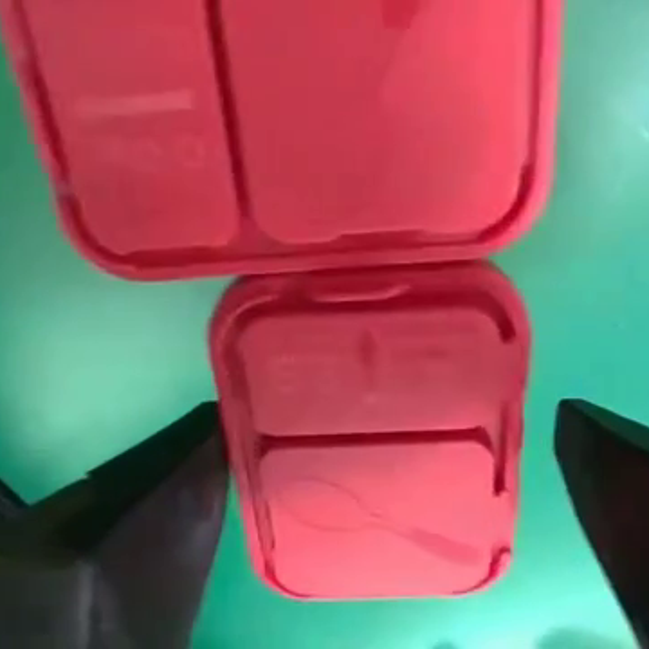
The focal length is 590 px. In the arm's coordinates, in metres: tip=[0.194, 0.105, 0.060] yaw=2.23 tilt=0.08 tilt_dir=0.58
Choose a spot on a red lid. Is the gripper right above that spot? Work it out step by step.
Red lid: pixel (278, 134)
Going straight down, the gripper lands at: (400, 427)
Offset right in the picture ≈ -0.018 m
Offset up in the picture ≈ 0.055 m
Picture right, in the arm's axes = (cos(yaw), sin(yaw)) = (cos(2.23), sin(2.23)) = (-0.612, 0.790)
Picture up, in the arm's axes = (-sin(yaw), cos(yaw)) = (-0.790, -0.612)
Move = offset right × picture right + offset up × picture up = -0.018 × (-0.612, 0.790) + 0.055 × (-0.790, -0.612) = (-0.032, -0.048) m
Goal = tip + move = (0.194, 0.105) + (-0.032, -0.048) = (0.162, 0.057) m
Distance to move = √((-0.032)² + (-0.048)²) = 0.058 m
Lined up (within 0.02 m)? 0.058 ≥ 0.02, so no
